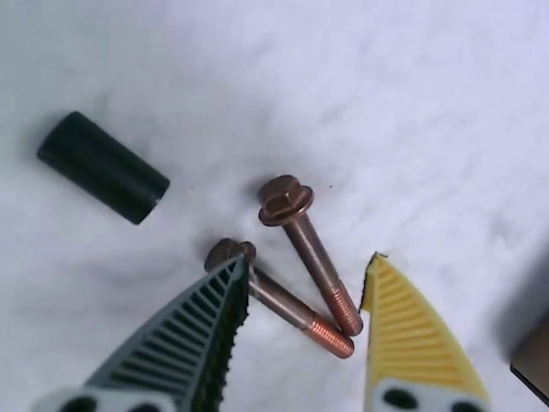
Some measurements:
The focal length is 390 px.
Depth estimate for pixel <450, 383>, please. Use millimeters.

about 76 mm

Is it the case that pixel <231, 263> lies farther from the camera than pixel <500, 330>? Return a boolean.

false

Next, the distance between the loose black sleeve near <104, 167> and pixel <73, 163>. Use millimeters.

about 8 mm

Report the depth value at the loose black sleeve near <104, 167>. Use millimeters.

about 107 mm

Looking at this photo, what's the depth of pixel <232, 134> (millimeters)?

about 124 mm

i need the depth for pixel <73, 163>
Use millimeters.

about 106 mm

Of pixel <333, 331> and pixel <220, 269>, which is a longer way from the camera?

pixel <333, 331>

